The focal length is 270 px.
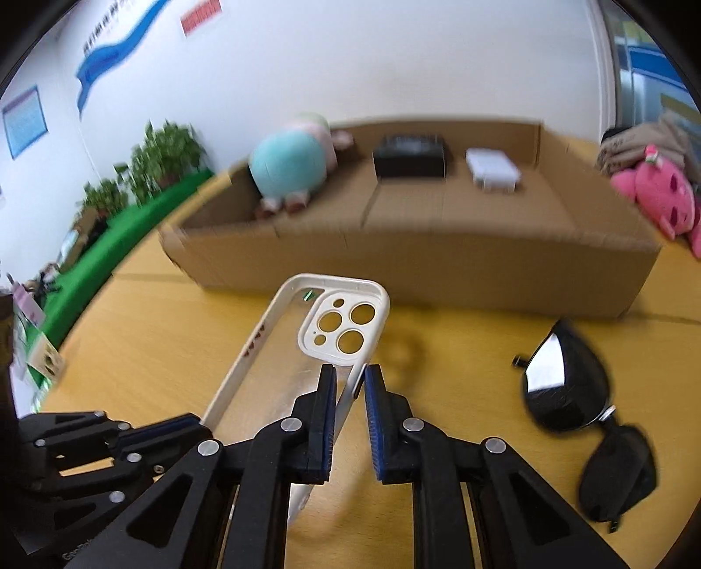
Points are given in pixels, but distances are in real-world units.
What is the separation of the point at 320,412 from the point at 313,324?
0.065m

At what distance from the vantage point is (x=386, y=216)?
0.922 feet

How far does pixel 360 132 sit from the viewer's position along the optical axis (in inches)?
15.34

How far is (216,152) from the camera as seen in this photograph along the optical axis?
0.982m

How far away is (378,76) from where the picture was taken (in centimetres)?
61.5

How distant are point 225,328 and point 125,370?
0.494 ft

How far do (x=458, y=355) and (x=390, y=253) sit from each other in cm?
7.7

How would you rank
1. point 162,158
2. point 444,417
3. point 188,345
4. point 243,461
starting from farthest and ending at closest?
point 162,158 > point 188,345 > point 444,417 > point 243,461

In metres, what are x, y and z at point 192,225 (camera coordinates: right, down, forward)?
(-0.176, -0.088, 0.263)

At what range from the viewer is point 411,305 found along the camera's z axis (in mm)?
195

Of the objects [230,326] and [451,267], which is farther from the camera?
[230,326]

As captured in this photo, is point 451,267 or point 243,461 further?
point 451,267

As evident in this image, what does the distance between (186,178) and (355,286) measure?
126.0cm

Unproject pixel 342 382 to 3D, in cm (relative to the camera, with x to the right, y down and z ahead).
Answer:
(-0.2, 3.8, 12.3)

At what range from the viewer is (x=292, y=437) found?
7.1 centimetres

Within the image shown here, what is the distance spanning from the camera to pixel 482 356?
0.503ft

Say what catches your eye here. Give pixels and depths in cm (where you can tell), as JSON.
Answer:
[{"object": "case", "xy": [271, 349], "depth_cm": 14.8}, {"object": "teal plush", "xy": [288, 166], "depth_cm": 29.7}, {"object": "pink plush", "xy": [656, 196]}, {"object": "black box", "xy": [410, 154], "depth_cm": 31.1}, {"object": "open cardboard box", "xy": [438, 262], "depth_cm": 14.7}]

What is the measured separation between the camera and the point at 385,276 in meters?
0.171
